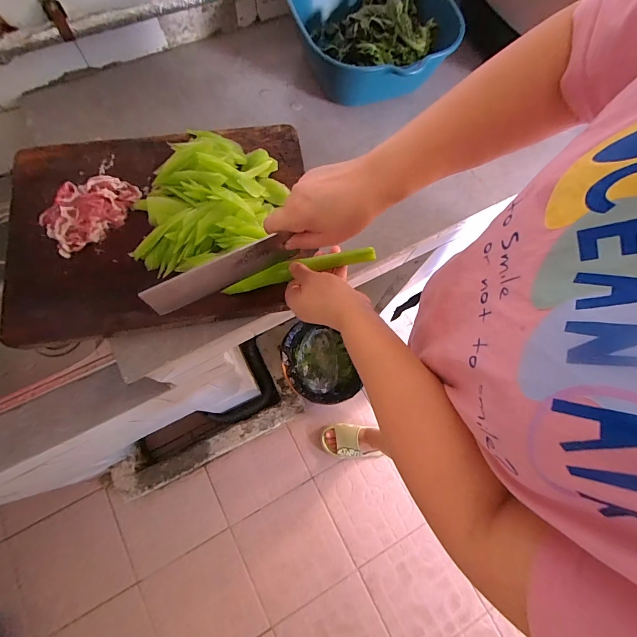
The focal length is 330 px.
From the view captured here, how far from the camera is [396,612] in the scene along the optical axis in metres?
0.954

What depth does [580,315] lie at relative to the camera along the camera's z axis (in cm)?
17.0

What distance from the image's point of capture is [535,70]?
26.1 centimetres

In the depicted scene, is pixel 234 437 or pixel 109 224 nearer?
pixel 109 224

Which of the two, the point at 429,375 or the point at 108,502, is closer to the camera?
the point at 429,375

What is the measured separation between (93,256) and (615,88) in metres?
0.551

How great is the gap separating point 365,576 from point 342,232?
1.078m

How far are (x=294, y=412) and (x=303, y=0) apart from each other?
3.112ft

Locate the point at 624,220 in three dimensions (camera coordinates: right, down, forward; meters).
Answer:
(0.156, -0.050, 0.167)

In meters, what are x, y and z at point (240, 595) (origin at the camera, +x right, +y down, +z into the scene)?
(-0.227, 0.809, 0.959)

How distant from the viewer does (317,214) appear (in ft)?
1.043

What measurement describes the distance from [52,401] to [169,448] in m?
0.647

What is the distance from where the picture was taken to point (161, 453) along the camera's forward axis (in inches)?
41.97

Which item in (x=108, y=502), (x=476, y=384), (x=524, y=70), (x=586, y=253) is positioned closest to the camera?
(x=586, y=253)

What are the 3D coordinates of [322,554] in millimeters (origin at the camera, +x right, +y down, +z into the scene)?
(13, 719, 1003)

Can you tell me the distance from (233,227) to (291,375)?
0.584m

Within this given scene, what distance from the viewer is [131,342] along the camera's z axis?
1.399 feet

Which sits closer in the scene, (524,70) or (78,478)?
(524,70)

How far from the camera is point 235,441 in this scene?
989 millimetres

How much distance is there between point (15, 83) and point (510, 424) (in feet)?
2.588

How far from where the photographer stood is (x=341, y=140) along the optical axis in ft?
1.797

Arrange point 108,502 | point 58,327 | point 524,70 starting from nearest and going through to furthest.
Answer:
point 524,70, point 58,327, point 108,502

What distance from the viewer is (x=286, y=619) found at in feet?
3.096
